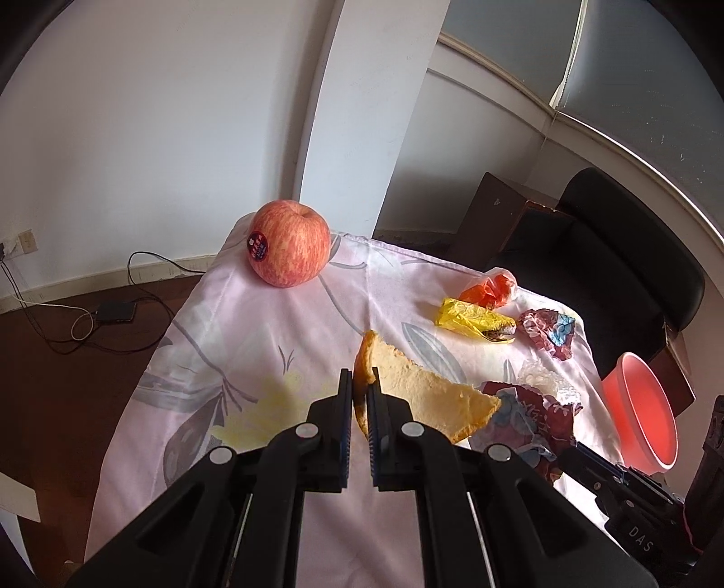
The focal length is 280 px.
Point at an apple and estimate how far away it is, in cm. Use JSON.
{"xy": [290, 244], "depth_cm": 22.5}
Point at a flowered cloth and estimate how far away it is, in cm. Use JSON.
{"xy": [272, 326], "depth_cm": 23.0}
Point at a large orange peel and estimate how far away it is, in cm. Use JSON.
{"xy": [426, 398], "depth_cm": 14.5}
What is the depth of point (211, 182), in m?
0.685
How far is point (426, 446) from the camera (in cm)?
7.1
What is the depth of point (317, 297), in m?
0.267
